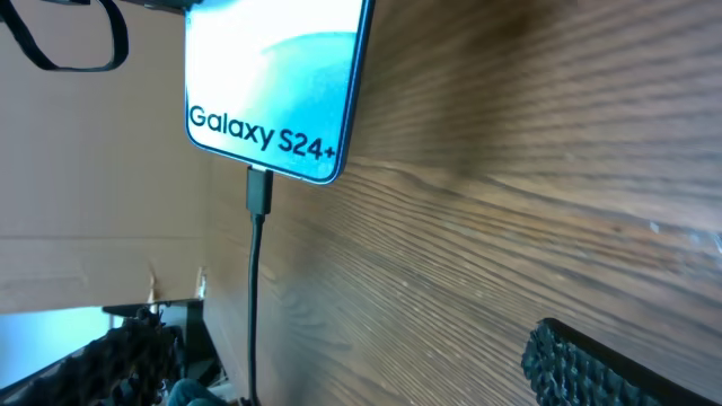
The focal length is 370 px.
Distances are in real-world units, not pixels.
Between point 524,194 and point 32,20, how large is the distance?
34.32 inches

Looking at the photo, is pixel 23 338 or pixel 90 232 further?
pixel 23 338

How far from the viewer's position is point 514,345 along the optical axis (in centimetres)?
18.7

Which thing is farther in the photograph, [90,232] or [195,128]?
[90,232]

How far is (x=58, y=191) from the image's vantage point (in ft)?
2.30

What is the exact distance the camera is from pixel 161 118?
783 mm

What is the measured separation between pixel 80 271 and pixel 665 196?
3.035ft

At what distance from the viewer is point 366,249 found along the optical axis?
0.30m

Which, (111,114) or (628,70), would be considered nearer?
(628,70)

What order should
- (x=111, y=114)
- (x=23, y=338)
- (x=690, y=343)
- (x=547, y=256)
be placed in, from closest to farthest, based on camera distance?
(x=690, y=343), (x=547, y=256), (x=111, y=114), (x=23, y=338)

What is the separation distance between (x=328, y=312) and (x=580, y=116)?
272 millimetres

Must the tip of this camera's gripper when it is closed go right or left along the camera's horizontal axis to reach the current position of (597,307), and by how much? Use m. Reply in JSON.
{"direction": "right", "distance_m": 0.103}

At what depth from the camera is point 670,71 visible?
0.14 m

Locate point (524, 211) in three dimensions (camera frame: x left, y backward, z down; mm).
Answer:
(-84, -186, 5)

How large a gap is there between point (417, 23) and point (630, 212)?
7.26 inches

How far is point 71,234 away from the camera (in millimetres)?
723

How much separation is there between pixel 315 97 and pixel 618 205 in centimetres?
13.1

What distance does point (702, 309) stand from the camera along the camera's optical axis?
12.8cm

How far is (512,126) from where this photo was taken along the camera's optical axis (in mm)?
192

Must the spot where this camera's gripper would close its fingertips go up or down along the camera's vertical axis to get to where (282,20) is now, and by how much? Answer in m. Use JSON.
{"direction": "up", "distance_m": 0.100}

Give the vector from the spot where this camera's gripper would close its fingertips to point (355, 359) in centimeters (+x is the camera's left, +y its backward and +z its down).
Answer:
(0.2, -21.6, 10.0)

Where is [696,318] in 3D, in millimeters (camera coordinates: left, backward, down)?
(-120, -129, 42)

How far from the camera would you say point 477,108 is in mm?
212

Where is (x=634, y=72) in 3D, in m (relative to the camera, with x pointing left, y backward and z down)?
(-0.112, -0.147, -0.052)

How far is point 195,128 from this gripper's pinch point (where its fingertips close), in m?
0.12

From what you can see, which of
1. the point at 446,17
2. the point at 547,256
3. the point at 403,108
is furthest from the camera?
the point at 403,108

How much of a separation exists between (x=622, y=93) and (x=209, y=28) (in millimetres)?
170
